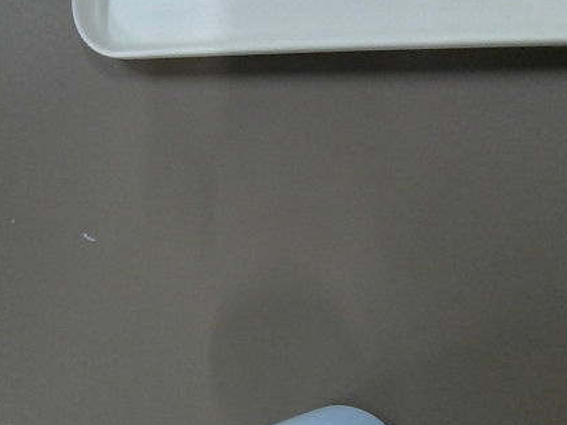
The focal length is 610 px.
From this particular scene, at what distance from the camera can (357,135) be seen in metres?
0.284

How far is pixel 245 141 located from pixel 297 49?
0.166ft

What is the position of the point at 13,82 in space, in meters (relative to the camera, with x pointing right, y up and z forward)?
(-0.159, 0.076, 0.358)

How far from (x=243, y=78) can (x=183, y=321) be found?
0.413 ft

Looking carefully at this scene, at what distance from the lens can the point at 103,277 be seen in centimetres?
32.8

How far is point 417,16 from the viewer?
0.275 m

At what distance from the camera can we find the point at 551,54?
0.257m

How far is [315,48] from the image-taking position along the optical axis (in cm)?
28.3

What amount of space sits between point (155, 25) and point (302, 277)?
0.506ft

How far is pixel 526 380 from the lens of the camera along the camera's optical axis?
0.253 metres

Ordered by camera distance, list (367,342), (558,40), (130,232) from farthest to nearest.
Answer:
(130,232) > (367,342) > (558,40)

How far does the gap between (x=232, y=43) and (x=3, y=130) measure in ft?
0.506

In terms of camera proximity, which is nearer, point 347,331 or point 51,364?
point 347,331

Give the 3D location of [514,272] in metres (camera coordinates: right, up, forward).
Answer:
(0.096, -0.025, 0.257)

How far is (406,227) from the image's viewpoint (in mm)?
274

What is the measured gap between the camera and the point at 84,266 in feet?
1.093

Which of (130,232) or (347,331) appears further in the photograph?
(130,232)

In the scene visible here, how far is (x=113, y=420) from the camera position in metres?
0.321

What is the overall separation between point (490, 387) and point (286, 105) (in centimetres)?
15.6

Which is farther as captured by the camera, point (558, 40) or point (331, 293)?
point (331, 293)

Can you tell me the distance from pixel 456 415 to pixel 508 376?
0.090 ft

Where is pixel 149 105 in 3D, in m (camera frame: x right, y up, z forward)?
(-0.071, 0.057, 0.324)

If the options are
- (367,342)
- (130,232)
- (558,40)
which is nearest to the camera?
(558,40)
